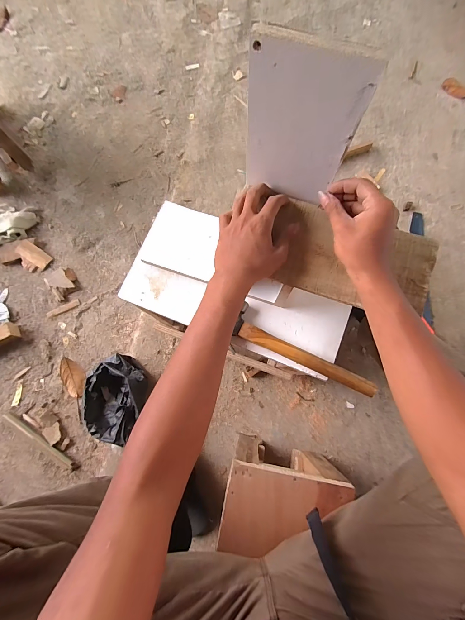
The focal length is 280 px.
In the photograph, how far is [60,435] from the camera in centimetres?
73.6

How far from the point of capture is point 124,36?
1046mm

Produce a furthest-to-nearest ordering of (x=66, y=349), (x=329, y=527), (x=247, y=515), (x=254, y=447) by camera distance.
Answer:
(x=66, y=349) > (x=254, y=447) > (x=247, y=515) > (x=329, y=527)

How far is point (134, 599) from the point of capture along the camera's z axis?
7.86 inches

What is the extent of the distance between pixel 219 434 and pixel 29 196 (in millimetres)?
954

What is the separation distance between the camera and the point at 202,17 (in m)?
1.043

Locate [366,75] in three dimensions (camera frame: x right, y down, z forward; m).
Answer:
(0.116, -0.203, 0.243)

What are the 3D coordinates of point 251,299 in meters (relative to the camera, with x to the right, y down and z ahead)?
(0.036, -0.019, 0.521)

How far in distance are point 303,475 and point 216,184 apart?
2.662 ft

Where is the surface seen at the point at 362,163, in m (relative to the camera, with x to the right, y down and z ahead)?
(0.414, -0.466, 0.893)

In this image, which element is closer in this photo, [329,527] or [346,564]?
[346,564]

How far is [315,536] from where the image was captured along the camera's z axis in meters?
0.414

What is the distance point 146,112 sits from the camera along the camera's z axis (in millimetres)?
970

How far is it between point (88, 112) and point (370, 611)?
4.612ft

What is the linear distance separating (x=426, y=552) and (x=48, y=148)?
1.356 m

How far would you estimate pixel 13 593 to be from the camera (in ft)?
0.884

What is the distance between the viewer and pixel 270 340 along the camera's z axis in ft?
1.631

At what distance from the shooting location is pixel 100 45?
1.035 meters

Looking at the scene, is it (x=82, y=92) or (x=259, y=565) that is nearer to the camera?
(x=259, y=565)

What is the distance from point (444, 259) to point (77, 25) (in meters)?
1.530

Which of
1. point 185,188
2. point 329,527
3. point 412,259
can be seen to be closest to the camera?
point 412,259

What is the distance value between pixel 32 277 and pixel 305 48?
91.9cm

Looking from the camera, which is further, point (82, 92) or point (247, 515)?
point (82, 92)
